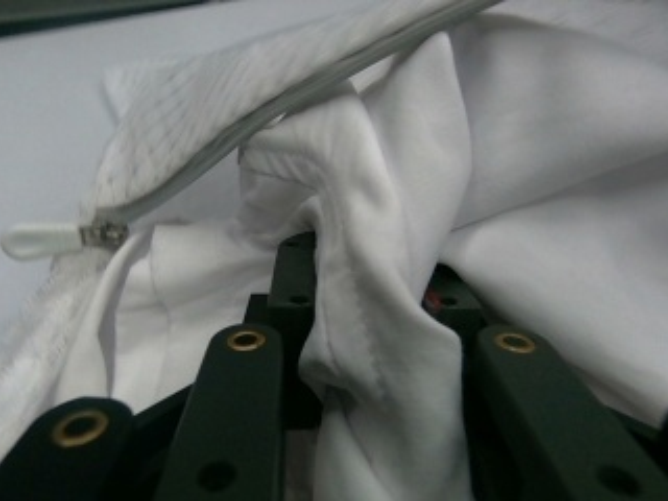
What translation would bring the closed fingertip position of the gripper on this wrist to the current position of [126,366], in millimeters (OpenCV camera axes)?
(-65, 28, 16)

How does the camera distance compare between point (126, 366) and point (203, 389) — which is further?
point (126, 366)

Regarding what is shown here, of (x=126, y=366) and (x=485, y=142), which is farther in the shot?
(x=126, y=366)

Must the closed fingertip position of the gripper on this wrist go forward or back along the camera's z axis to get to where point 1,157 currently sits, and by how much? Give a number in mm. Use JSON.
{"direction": "forward", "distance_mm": 102}

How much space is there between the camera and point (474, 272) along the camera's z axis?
9.9 centimetres

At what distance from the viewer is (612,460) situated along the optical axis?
52 mm

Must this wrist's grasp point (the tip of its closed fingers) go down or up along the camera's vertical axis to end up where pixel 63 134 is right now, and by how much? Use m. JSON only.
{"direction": "up", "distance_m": 0.069}

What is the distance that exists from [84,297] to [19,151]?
0.132 meters

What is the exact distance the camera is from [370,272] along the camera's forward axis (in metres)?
0.079

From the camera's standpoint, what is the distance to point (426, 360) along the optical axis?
0.073 metres

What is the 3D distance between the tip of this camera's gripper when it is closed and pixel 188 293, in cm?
5.7

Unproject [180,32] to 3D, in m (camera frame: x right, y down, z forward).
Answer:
(-0.117, -0.166, 0.336)

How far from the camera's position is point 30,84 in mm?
263

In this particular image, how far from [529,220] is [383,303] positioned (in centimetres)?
5.2

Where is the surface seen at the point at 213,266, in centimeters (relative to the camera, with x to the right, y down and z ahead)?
(-3.8, 0.5, 13.9)

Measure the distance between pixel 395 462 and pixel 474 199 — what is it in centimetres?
6.1

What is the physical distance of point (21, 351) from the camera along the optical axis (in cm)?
12.8

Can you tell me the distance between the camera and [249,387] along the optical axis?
0.202ft

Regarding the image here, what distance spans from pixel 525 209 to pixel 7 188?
0.219m

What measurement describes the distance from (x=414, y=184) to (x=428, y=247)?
0.042ft

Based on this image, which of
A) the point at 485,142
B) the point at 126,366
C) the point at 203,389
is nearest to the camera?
the point at 203,389

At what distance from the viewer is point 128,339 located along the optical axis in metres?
0.135

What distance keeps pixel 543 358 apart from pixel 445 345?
0.014m

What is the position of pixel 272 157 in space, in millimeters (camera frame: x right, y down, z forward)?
(-14, -20, 99)

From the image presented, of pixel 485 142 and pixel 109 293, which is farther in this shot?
pixel 109 293

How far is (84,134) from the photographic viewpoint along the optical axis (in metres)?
0.235

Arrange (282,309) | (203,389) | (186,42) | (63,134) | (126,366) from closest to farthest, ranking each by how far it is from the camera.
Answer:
(203,389)
(282,309)
(126,366)
(63,134)
(186,42)
